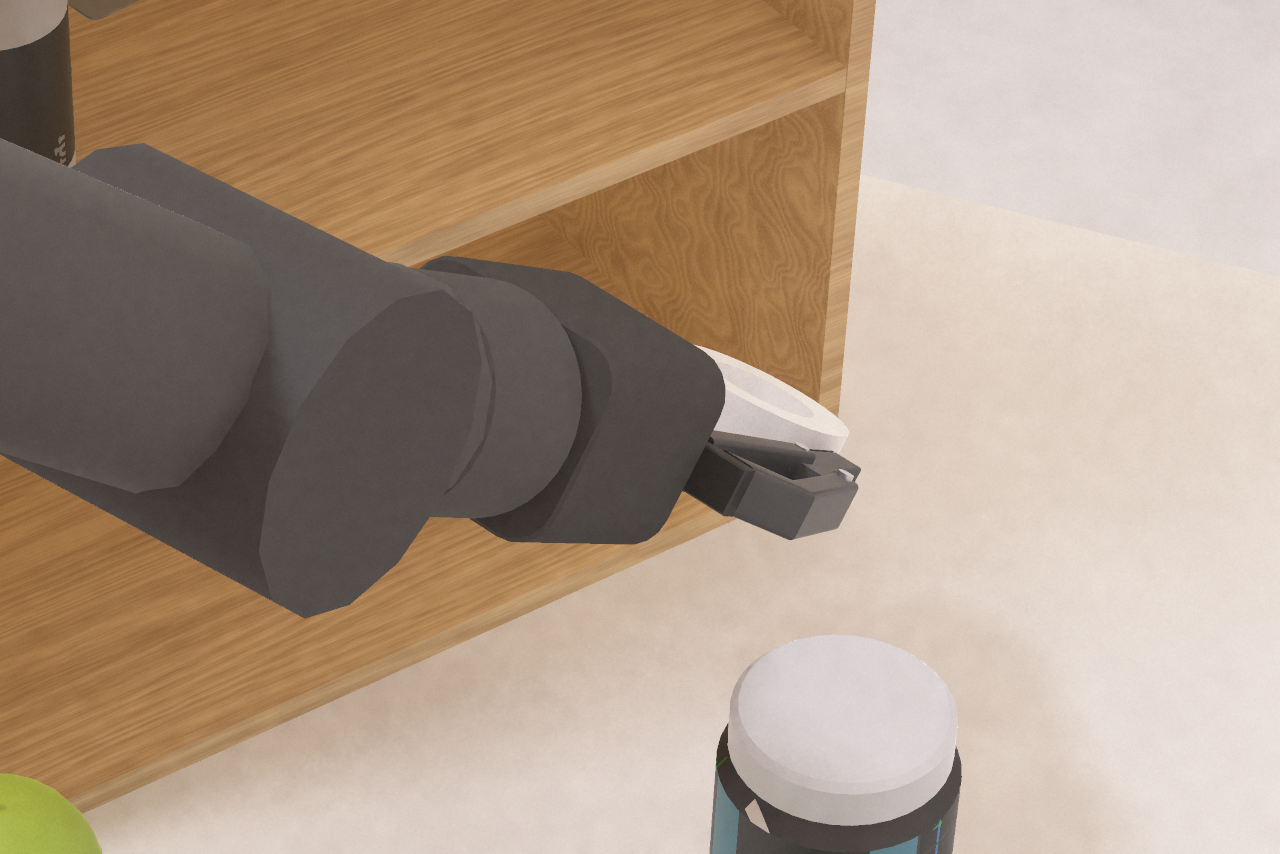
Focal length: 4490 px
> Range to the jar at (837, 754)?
1.12 m.
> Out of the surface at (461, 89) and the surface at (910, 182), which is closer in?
The surface at (461, 89).
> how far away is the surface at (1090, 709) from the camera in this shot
1.34 m.
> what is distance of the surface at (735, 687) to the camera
1.14 m.
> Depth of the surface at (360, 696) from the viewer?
1.33 m.
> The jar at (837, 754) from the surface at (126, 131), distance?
0.29 m.
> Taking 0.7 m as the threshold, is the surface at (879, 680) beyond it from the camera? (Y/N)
Y.
